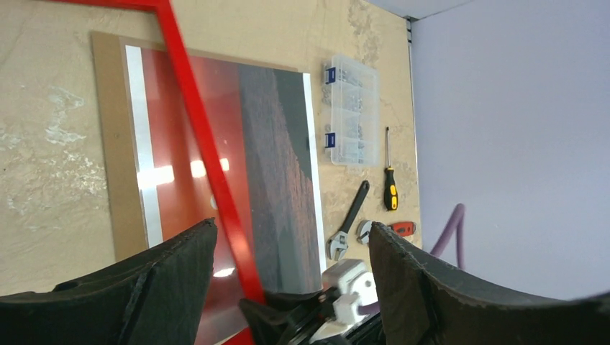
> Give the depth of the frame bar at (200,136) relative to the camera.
Approx. 39.9 cm.
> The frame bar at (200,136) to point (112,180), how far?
Approx. 11.2 cm.
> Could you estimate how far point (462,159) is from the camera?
Approx. 82.7 cm.
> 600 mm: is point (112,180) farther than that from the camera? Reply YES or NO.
NO.
